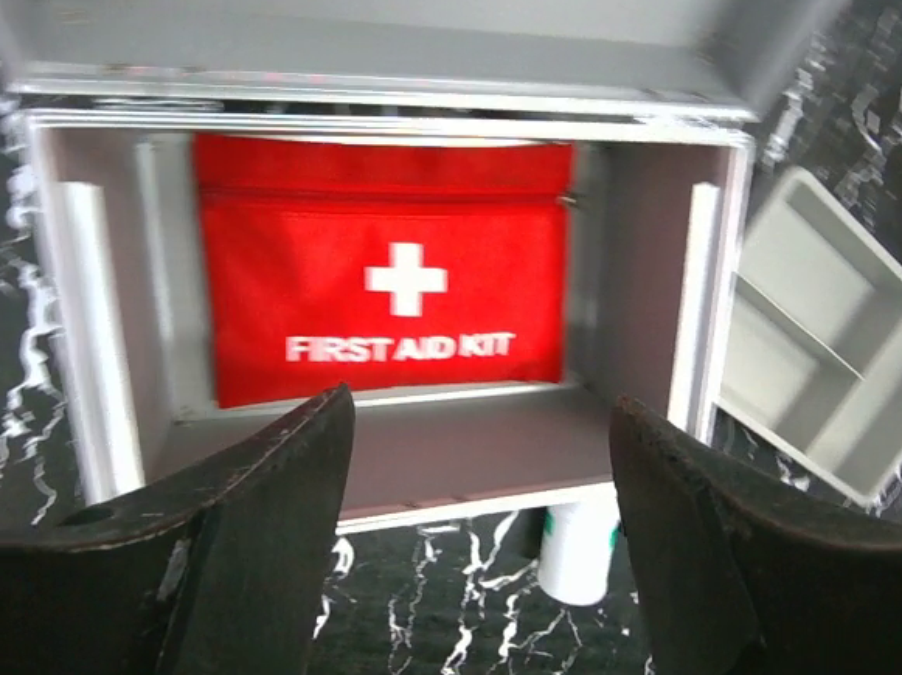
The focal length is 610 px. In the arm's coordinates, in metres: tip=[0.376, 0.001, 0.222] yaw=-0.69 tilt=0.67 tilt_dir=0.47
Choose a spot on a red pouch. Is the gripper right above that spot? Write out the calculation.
Red pouch: pixel (370, 266)
Spot straight below the gripper: (382, 281)
Gap right in the picture ≈ -0.005 m
Gap up in the picture ≈ 0.008 m
Picture right, in the arm's axes = (cos(yaw), sin(yaw)) = (cos(-0.69), sin(-0.69)) = (0.771, -0.637)
Picture up, in the arm's axes = (-sin(yaw), cos(yaw)) = (0.637, 0.771)
Move = gap right × picture right + gap up × picture up = -0.005 × (0.771, -0.637) + 0.008 × (0.637, 0.771) = (0.001, 0.009) m
Goal = tip + move = (0.376, 0.001) + (0.001, 0.009) = (0.377, 0.010) m
Distance to move = √(0.001² + 0.009²) = 0.009 m
Lined up (within 0.02 m)? 0.009 < 0.02, so yes
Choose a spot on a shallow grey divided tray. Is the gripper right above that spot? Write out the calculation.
Shallow grey divided tray: pixel (846, 359)
Spot straight below the gripper: (382, 281)
Gap right in the picture ≈ 0.326 m
Gap up in the picture ≈ -0.075 m
Picture right, in the arm's axes = (cos(yaw), sin(yaw)) = (cos(-0.69), sin(-0.69)) = (0.771, -0.637)
Picture up, in the arm's axes = (-sin(yaw), cos(yaw)) = (0.637, 0.771)
Move = gap right × picture right + gap up × picture up = 0.326 × (0.771, -0.637) + (-0.075) × (0.637, 0.771) = (0.204, -0.265) m
Goal = tip + move = (0.376, 0.001) + (0.204, -0.265) = (0.580, -0.264) m
Distance to move = √(0.204² + (-0.265)²) = 0.334 m
Lined up (within 0.02 m)? 0.334 ≥ 0.02, so no
